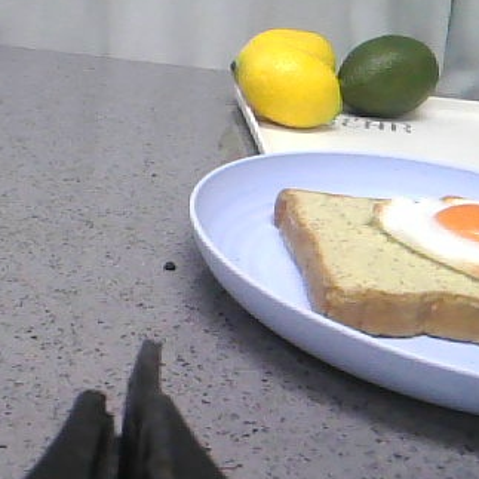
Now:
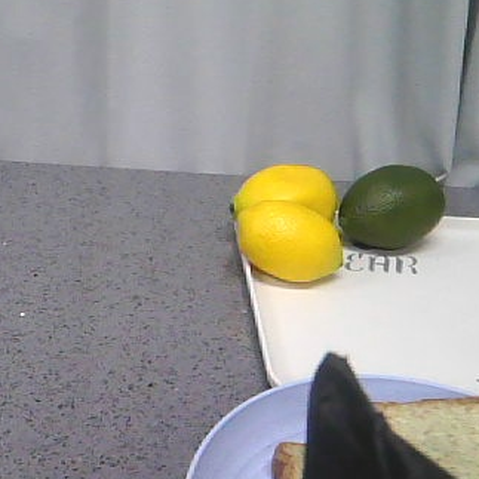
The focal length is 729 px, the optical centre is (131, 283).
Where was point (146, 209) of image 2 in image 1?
[147, 82]
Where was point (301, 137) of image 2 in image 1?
hidden
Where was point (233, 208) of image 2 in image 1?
[235, 65]
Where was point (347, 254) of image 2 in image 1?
[344, 115]
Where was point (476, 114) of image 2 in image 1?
[467, 18]
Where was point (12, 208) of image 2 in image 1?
[15, 72]
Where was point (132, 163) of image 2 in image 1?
[133, 54]
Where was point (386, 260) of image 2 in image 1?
[381, 123]
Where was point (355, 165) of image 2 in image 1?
hidden
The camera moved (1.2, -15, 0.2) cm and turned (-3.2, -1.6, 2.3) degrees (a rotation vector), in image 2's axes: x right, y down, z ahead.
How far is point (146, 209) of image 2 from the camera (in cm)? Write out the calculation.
Same point in image 1: (147, 82)
Lens distortion: small
Corrected for the turn = (147, 82) rotated by (3.2, 1.6, -2.3) degrees = (159, 36)
Shift in y = 36 - 209 = -173 px
Pixels from centre = 36 - 283 = -247 px
Depth = (focal length × move down - pixels from centre × move ahead) / shift = (729 × (-15) - (-247) × 0.2) / (-173) = (-10935 - (-49.4)) / (-173) = -10885.6 / (-173) = 62.9 cm
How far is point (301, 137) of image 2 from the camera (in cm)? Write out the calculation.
Same point in image 1: hidden, so can't triangulate
Depth ≈ 69.4 cm
